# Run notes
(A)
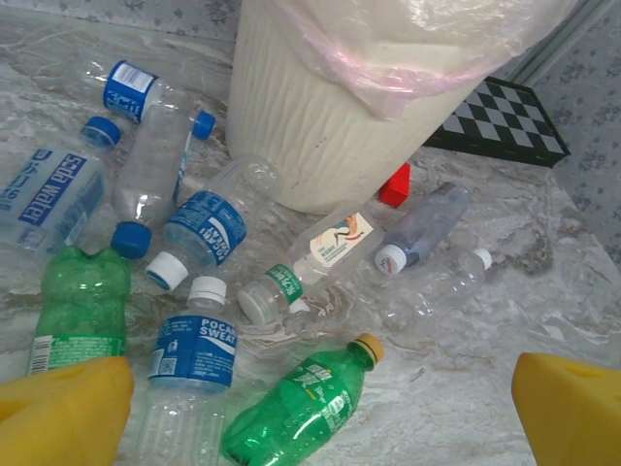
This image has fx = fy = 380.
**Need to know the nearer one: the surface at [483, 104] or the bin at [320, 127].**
Of the surface at [483, 104] and the bin at [320, 127], the lower depth value goes to the bin at [320, 127].

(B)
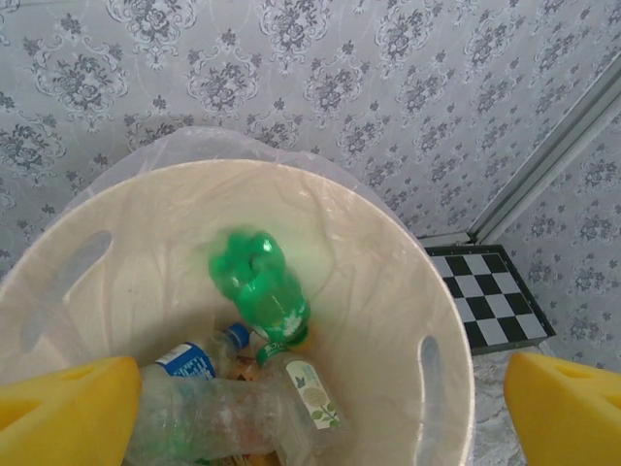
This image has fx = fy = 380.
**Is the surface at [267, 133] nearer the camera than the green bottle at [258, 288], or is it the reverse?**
Of the two, the surface at [267, 133] and the green bottle at [258, 288], the one nearest the camera is the green bottle at [258, 288].

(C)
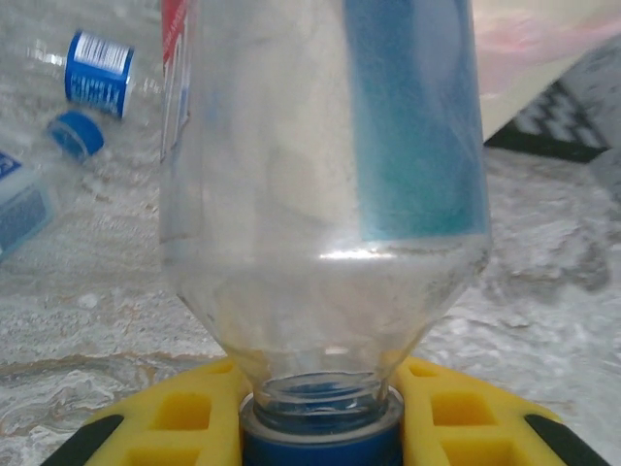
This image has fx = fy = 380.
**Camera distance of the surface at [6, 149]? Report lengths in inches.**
The range from the camera to the surface at [6, 149] is 11.0 in.

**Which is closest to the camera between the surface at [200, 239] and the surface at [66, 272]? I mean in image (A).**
Between the surface at [200, 239] and the surface at [66, 272], the lens is nearest to the surface at [66, 272].

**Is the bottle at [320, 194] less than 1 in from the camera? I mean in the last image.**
Nope.

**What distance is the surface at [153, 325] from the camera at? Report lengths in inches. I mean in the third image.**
The distance between the lens and the surface at [153, 325] is 10.1 in.

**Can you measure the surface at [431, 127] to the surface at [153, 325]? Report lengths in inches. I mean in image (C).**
Straight-line distance, the surface at [431, 127] to the surface at [153, 325]: 9.6 in.

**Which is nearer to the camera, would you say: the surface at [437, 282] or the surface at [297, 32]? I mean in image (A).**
Between the surface at [437, 282] and the surface at [297, 32], the one that comes first in depth is the surface at [297, 32].

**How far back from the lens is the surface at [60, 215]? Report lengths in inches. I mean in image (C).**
The estimated depth of the surface at [60, 215] from the camera is 10.6 in.

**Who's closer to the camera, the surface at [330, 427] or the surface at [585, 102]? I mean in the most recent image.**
Comparing the surface at [330, 427] with the surface at [585, 102], the nearer to the camera is the surface at [330, 427].

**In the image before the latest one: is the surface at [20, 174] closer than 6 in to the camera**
Nope.

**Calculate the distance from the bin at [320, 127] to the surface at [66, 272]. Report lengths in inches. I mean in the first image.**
distance from the bin at [320, 127] to the surface at [66, 272] is roughly 9.2 in

